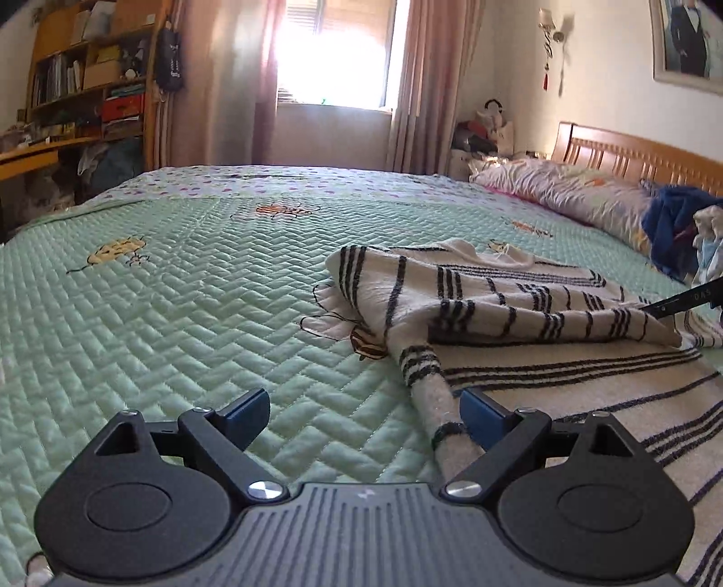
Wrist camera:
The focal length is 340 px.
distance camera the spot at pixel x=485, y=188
~159 cm.
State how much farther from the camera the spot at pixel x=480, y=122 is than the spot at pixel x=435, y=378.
~212 cm.
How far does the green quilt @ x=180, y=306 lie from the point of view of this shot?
~26 cm.
